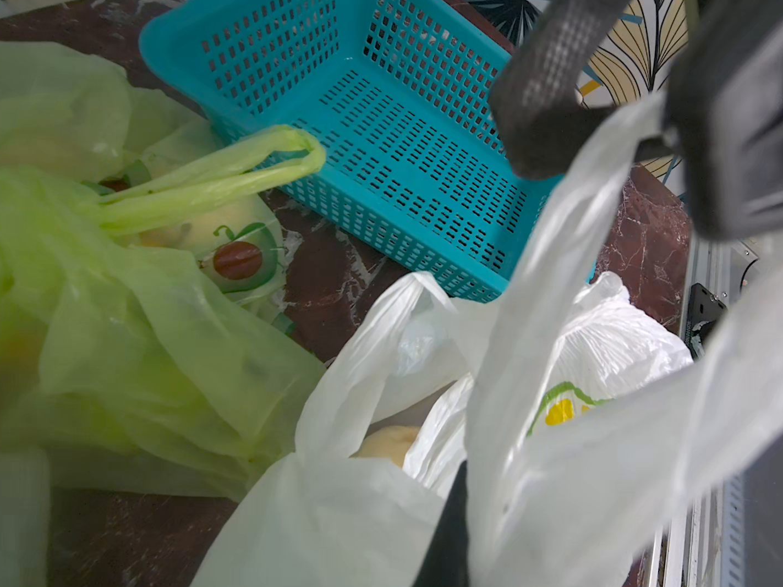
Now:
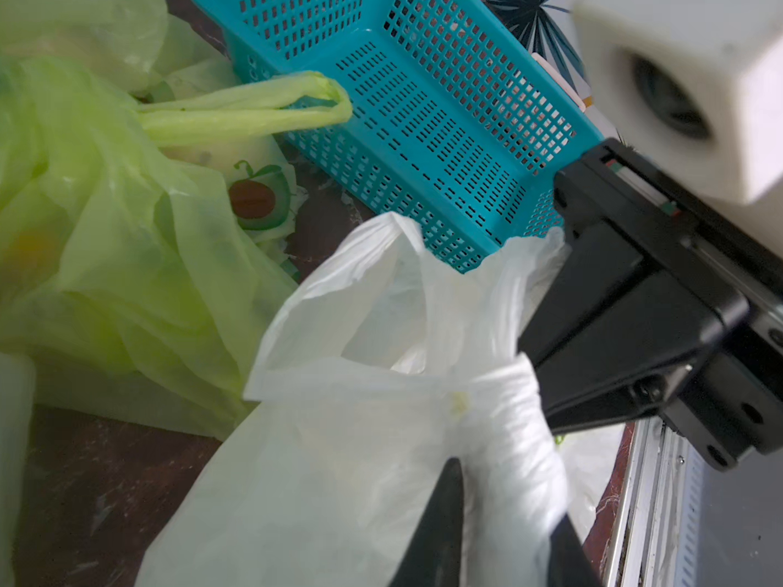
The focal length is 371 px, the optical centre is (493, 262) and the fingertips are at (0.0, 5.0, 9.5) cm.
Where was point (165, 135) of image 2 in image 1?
[134, 222]
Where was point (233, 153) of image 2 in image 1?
[213, 219]
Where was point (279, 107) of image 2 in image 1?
[246, 170]
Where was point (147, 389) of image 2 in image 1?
[158, 463]
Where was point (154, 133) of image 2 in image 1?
[123, 222]
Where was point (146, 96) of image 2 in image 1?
[122, 177]
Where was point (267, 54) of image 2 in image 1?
[233, 115]
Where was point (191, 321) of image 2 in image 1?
[183, 399]
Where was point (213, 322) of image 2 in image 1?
[204, 397]
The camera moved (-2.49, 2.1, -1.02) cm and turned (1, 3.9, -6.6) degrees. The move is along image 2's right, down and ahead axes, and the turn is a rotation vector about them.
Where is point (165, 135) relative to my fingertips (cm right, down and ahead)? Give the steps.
Same point in image 1: (134, 222)
Lens distortion: small
With the camera's turn undone = (134, 222) rotated by (-1, -3.9, 6.6) degrees = (90, 181)
Shift in x = 90 − 165 = -75 px
Pixels from centre = 90 − 493 = -403 px
Depth = (focal length × move right − pixels from centre × move ahead) ÷ shift = (371 × (-2.49) − (-403) × (-1.02)) ÷ (-75) = (-923.79 − 411.06) ÷ (-75) = -1334.85 ÷ (-75) = 17.8 cm
Right of the camera ≈ -15.8 cm
Down from the camera ≈ -5.8 cm
From the fingertips = (right, down, depth) − fingertips = (-15.8, -5.8, 17.8) − (0.0, 5.0, 9.5) = (-15.8, -10.8, 8.3) cm
If I closed now, would that point be between the fingertips? no
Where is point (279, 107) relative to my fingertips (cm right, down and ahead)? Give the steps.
Same point in image 1: (246, 170)
Lens distortion: small
With the camera's turn undone = (246, 170) rotated by (-1, -3.9, 6.6) degrees = (222, 142)
Shift in x = 222 − 279 = -57 px
Pixels from centre = 222 − 493 = -271 px
Depth = (focal length × move right − pixels from centre × move ahead) ÷ shift = (371 × (-2.49) − (-271) × (-1.02)) ÷ (-57) = (-923.79 − 276.42) ÷ (-57) = -1200.21 ÷ (-57) = 21.1 cm
Right of the camera ≈ -12.2 cm
Down from the camera ≈ -8.3 cm
From the fingertips = (right, down, depth) − fingertips = (-12.2, -8.3, 21.1) − (0.0, 5.0, 9.5) = (-12.2, -13.3, 11.6) cm
If I closed now, would that point be between the fingertips? no
